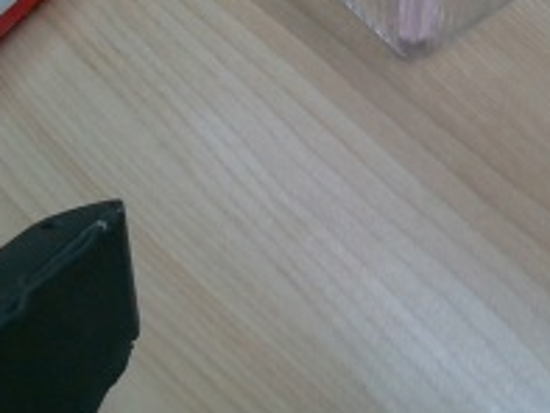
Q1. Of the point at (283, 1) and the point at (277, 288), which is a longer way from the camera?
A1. the point at (283, 1)

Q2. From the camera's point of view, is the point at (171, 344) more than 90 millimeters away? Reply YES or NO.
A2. YES

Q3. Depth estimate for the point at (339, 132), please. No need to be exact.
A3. 210 millimeters

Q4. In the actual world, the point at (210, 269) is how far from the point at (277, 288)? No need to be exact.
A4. 22 millimeters

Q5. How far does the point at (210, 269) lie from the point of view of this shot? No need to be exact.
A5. 192 millimeters

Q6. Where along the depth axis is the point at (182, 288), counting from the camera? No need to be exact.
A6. 190 millimeters

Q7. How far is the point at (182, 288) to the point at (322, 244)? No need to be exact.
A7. 44 millimeters

